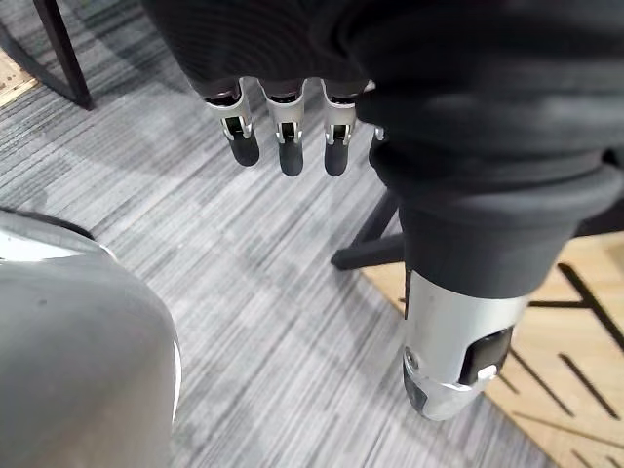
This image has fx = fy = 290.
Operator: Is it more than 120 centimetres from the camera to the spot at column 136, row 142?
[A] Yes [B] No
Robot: [B]
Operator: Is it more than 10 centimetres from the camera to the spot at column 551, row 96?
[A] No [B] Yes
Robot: [A]
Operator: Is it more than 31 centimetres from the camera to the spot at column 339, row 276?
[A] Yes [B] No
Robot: [A]
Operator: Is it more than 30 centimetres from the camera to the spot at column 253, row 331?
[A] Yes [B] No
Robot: [A]
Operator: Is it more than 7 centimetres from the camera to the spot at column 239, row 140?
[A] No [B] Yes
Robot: [B]
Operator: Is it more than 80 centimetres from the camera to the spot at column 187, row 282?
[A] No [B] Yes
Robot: [A]
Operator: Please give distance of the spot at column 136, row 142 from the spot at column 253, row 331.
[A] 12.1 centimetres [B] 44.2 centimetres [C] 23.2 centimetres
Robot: [B]
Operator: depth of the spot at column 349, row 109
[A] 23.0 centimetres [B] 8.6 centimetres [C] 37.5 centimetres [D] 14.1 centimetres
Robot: [D]
